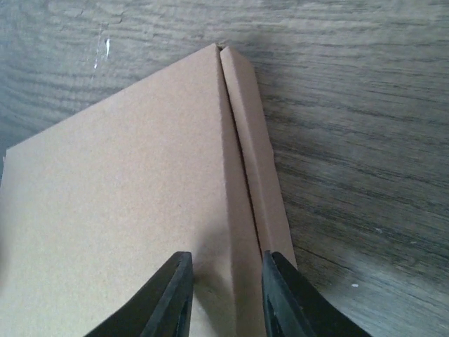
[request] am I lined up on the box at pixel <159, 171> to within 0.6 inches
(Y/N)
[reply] N
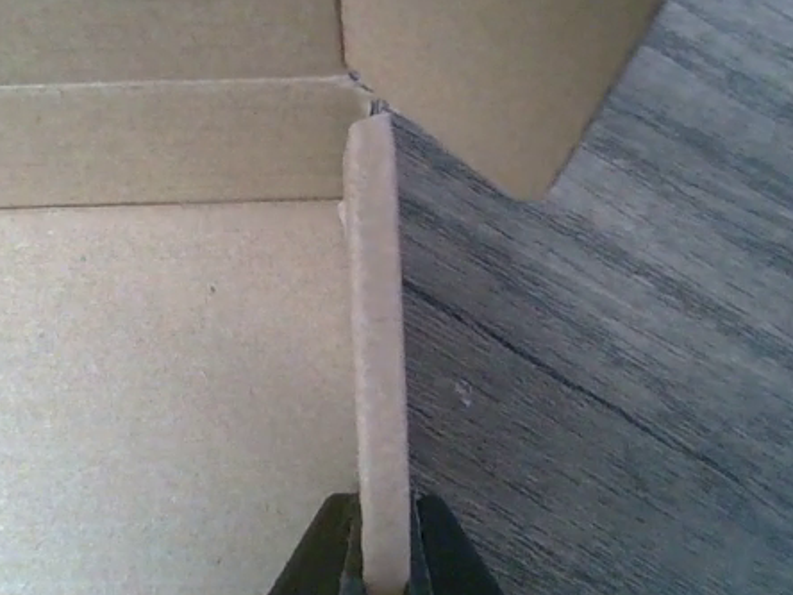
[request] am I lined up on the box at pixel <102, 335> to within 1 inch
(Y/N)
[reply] N
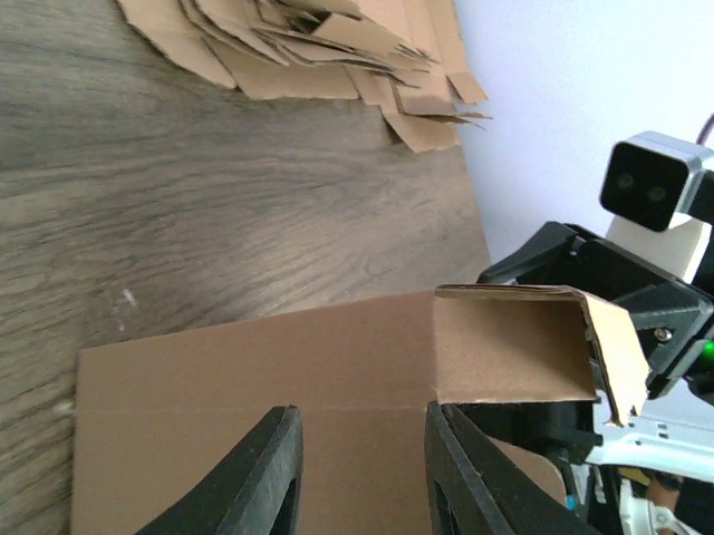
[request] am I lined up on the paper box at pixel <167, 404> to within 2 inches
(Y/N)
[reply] N
